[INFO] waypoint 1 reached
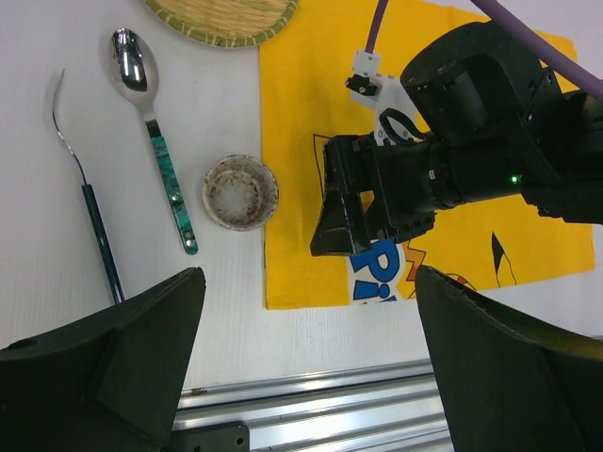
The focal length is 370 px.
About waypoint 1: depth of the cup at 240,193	37.1 cm
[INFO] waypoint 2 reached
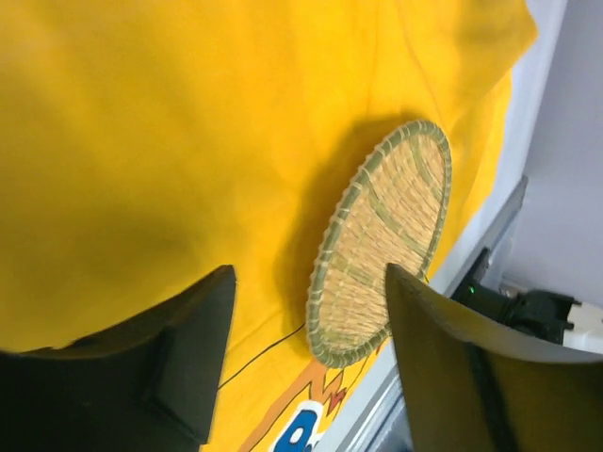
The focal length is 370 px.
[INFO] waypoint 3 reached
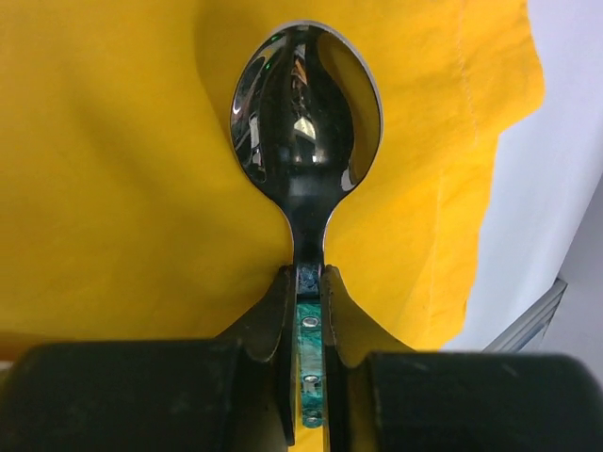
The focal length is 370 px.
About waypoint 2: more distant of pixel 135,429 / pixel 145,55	pixel 145,55
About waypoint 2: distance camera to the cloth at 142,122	11.1 cm
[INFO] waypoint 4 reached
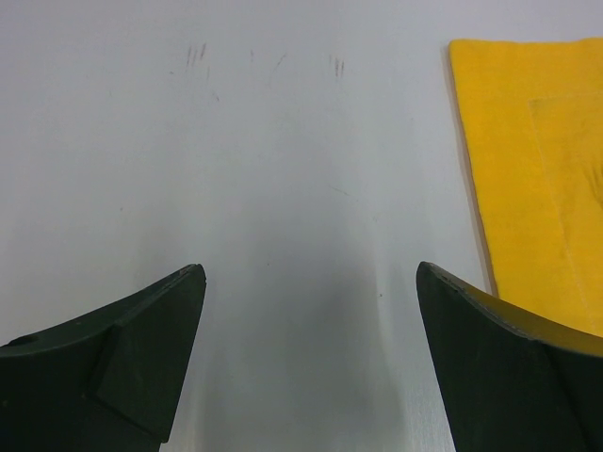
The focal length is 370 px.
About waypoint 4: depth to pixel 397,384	16.2 cm
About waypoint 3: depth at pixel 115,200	8.9 cm
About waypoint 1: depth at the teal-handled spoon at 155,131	34.1 cm
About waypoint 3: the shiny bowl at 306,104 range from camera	10.3 cm
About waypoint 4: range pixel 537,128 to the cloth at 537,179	3.4 cm
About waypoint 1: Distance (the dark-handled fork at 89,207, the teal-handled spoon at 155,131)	9.0 cm
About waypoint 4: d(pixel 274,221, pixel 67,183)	11.6 cm
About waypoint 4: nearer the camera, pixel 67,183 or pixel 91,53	pixel 67,183
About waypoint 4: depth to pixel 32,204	19.3 cm
